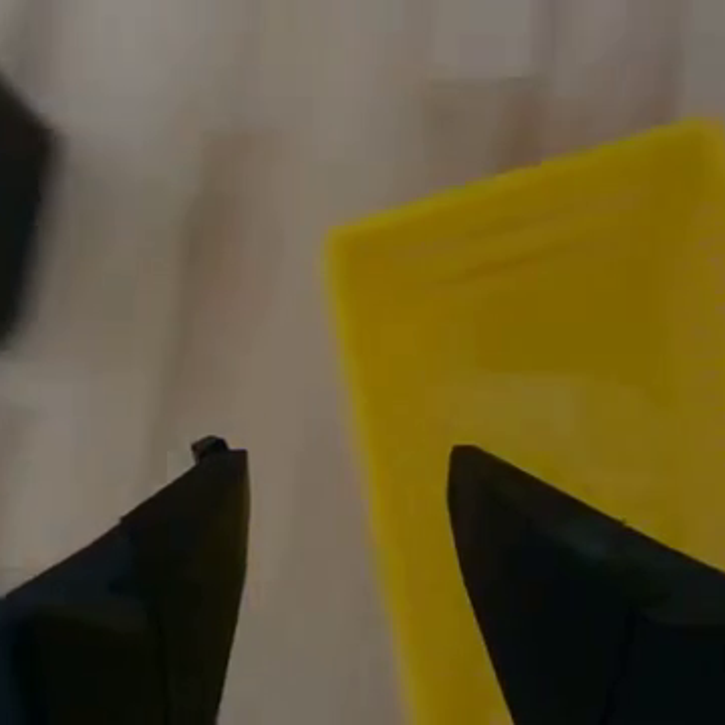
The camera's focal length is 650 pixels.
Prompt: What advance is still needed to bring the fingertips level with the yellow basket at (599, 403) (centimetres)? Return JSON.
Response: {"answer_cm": 12.3}

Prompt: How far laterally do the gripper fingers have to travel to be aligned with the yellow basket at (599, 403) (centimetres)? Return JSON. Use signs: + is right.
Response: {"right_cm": 9.9}

